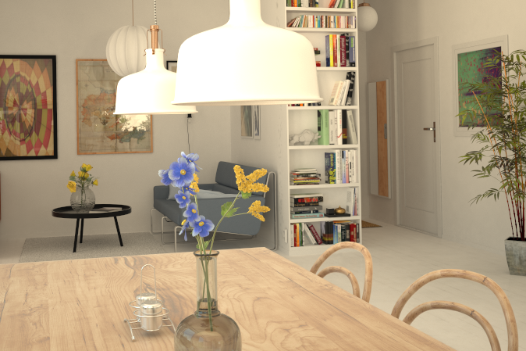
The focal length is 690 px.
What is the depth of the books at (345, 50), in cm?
649.4
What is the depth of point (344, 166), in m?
6.426
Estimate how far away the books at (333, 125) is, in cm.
647.3
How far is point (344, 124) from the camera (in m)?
6.447
